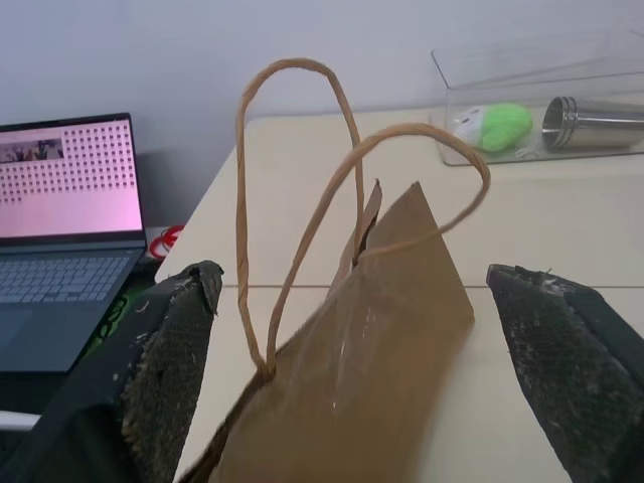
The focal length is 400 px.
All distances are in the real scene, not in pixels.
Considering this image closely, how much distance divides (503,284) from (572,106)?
1.492 ft

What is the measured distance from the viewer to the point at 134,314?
0.238 ft

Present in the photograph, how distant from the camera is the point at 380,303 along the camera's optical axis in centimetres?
20.5

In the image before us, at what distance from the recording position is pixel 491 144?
0.476 metres

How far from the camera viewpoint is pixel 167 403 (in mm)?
69

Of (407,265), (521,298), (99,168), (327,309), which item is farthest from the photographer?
(99,168)

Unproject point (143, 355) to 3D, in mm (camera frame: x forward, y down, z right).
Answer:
(63, 18, -29)

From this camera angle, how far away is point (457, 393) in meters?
0.261

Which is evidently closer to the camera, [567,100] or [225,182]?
[567,100]

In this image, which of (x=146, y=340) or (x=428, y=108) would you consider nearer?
(x=146, y=340)

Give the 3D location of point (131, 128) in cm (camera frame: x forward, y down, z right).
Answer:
(71.0, -20.8, -34.6)

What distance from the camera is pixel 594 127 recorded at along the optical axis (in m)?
0.444

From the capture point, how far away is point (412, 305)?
0.228 m

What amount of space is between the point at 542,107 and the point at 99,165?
2.360ft

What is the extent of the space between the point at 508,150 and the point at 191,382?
48.7cm

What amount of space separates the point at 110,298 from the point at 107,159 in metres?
0.276

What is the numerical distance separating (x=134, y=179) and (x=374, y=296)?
65.0 cm

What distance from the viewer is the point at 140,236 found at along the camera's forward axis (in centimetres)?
71.8

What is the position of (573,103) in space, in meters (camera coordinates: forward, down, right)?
(0.444, -0.159, 0.283)

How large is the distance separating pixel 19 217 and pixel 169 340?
2.985ft

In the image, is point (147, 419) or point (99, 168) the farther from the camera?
point (99, 168)

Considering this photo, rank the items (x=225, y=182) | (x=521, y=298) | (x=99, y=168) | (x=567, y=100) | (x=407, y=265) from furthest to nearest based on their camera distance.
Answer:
(x=99, y=168) → (x=225, y=182) → (x=567, y=100) → (x=407, y=265) → (x=521, y=298)

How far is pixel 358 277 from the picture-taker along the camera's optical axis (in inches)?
7.60
